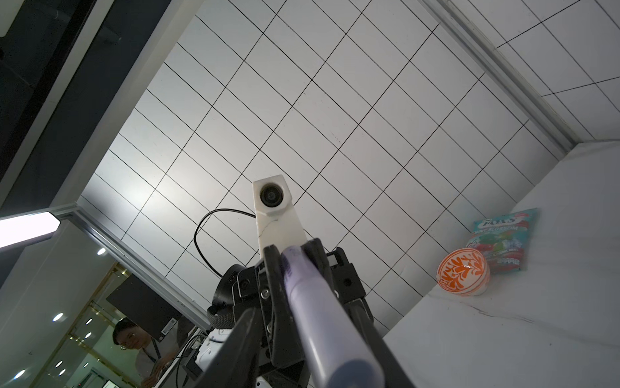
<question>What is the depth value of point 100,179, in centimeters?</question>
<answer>about 64 centimeters</answer>
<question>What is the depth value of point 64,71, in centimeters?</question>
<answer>about 125 centimeters</answer>
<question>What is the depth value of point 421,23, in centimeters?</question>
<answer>about 58 centimeters</answer>
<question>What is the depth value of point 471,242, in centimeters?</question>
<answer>about 60 centimeters</answer>
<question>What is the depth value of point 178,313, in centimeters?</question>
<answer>about 81 centimeters</answer>
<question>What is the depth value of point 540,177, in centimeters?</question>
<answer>about 64 centimeters</answer>
